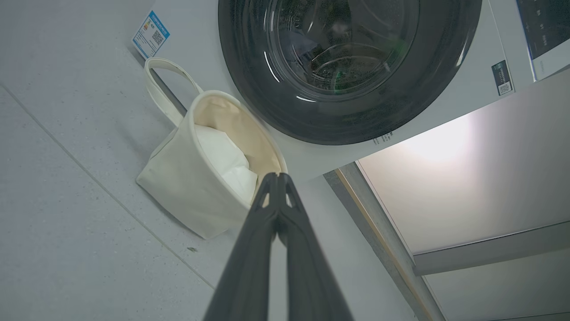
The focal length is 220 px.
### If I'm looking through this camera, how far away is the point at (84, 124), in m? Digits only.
0.463

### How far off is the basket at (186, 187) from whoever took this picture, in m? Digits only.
0.440

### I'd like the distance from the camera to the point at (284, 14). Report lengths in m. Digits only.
0.511

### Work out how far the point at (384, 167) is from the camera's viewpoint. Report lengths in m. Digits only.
1.770

